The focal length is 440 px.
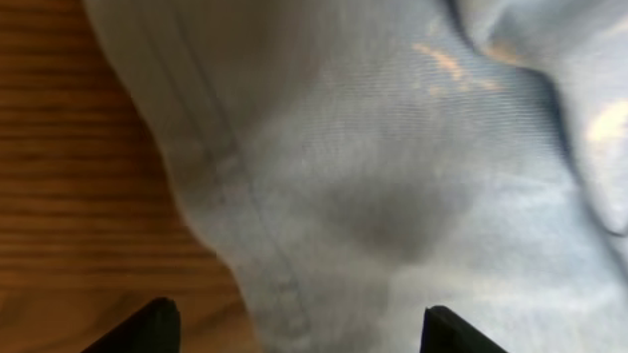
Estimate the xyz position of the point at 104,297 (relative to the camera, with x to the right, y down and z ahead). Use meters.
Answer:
(-0.058, 0.034, 0.119)

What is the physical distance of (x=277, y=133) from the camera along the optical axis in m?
0.10

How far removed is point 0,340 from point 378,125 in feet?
0.41

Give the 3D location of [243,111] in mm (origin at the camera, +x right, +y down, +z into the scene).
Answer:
(-16, -15, 101)

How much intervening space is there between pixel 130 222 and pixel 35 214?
0.02 m

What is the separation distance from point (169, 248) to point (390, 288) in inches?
2.43

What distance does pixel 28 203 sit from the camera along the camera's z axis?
0.352 ft

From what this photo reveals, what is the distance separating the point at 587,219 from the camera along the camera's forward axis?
0.383 ft

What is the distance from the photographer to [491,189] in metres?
0.11

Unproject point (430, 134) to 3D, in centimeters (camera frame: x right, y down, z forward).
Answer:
(2.8, -1.0, 10.5)

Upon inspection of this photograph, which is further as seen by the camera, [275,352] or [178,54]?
[275,352]

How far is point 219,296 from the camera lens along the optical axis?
0.12 metres

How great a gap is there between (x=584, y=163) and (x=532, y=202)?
16mm

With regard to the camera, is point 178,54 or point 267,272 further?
point 267,272

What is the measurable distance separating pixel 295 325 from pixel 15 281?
0.257 feet

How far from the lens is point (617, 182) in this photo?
0.370 ft

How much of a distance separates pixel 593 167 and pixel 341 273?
0.230 feet

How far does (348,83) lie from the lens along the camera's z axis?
100mm

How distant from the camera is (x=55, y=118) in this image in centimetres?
10.0

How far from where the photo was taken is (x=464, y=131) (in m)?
0.11

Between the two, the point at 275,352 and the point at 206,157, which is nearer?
the point at 206,157
